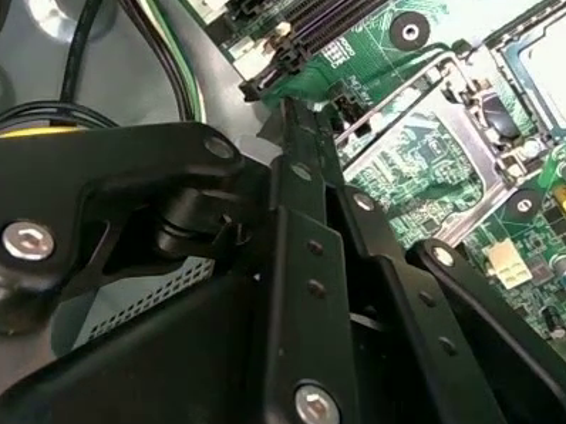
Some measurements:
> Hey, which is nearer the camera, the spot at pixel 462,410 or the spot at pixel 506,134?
I'd say the spot at pixel 462,410.
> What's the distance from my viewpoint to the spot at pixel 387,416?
I'd estimate 8.0 cm.
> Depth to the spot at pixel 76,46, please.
Estimated at 17.8 cm.
